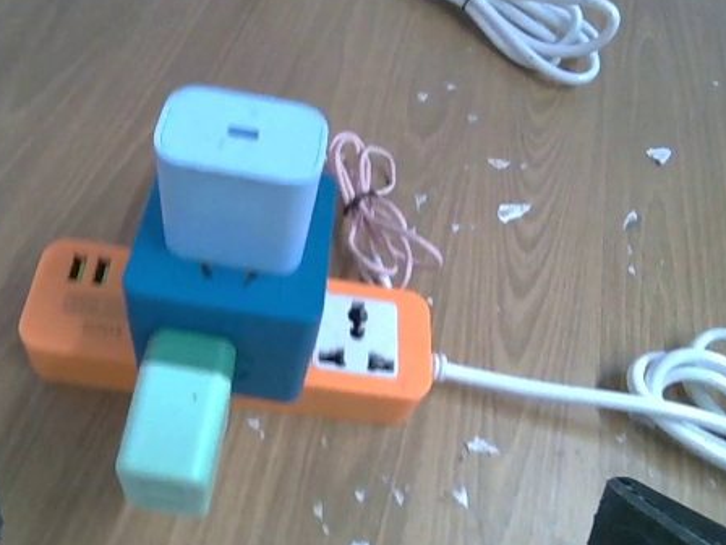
> To bring the teal block located at [169, 451] to the middle of the view, should the image content be dragged right or left?
right
> Which side of the photo, bottom or top, should a crop start from so that the teal block located at [169, 451] disappears before the orange power strip?
bottom
> If the teal block located at [169, 451] were pushed to the right in the image, would it end up nearer the photo's centre?
yes
> Turning the picture 90 degrees anticlockwise into portrait, which half would hold the orange power strip, the bottom or top?
bottom
> Would the orange power strip have to move rightward in the picture to reach its centre?
yes
